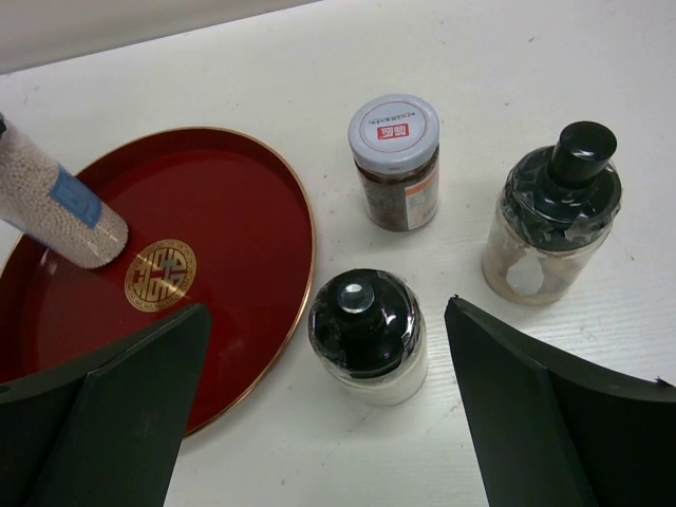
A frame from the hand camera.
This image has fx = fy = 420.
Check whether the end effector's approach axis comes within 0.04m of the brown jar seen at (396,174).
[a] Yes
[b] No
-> b
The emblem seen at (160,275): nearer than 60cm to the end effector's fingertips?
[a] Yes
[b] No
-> a
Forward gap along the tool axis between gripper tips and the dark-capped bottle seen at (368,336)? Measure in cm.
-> 1.5cm
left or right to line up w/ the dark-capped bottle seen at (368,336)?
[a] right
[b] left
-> a
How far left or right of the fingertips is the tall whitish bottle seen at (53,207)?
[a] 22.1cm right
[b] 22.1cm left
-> b
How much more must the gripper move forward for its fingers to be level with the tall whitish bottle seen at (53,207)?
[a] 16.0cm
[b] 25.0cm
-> a
